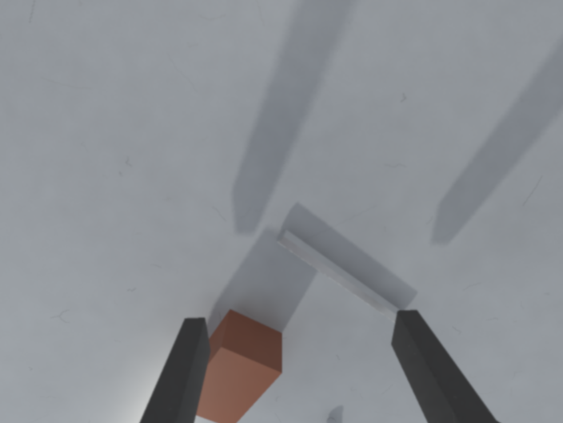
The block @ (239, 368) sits 12.8 centimetres from the camera.
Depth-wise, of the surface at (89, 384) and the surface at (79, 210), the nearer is the surface at (79, 210).
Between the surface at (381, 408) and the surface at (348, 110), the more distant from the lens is the surface at (381, 408).
